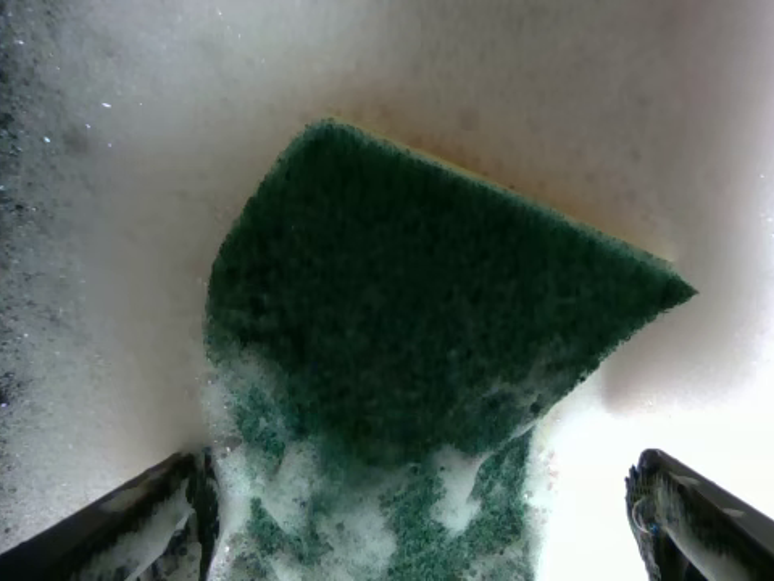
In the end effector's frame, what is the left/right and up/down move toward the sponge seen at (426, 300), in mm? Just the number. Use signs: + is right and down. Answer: 1, -34
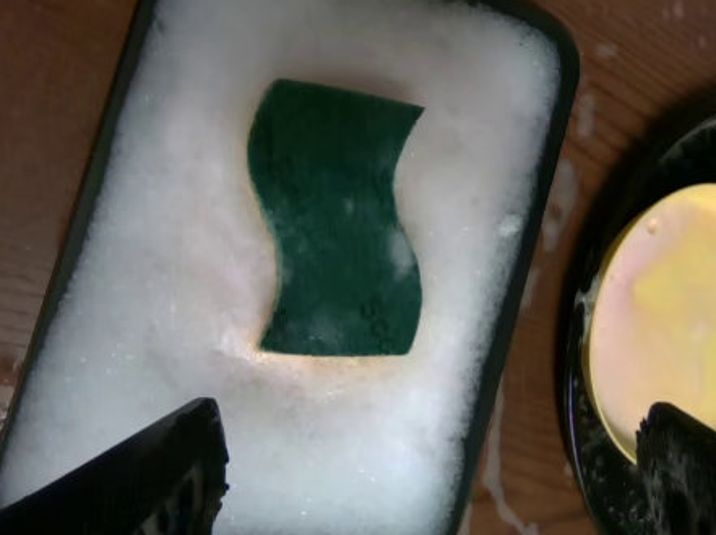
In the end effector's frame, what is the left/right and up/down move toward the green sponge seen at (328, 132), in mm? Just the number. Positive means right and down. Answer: -43, -17
